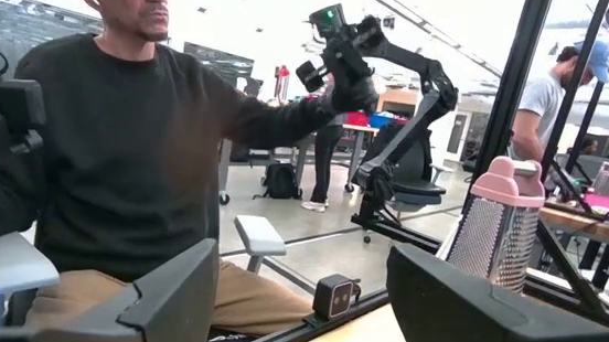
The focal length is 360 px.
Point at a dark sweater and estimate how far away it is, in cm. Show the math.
Position in the image: (115, 185)
Opposite edges: (116, 276), (181, 53)
Size in the image = sqrt((181 - 116)**2 + (276 - 53)**2) = 232 px
True size ~ 44.0 cm
Depth = focal length * true size / size in the image = 360 * 44.0 / 232 = 68.3 cm
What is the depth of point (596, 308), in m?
0.607
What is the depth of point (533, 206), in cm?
57.4
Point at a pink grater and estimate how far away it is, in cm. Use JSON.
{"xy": [492, 244], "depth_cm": 57.4}
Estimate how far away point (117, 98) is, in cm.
62.0
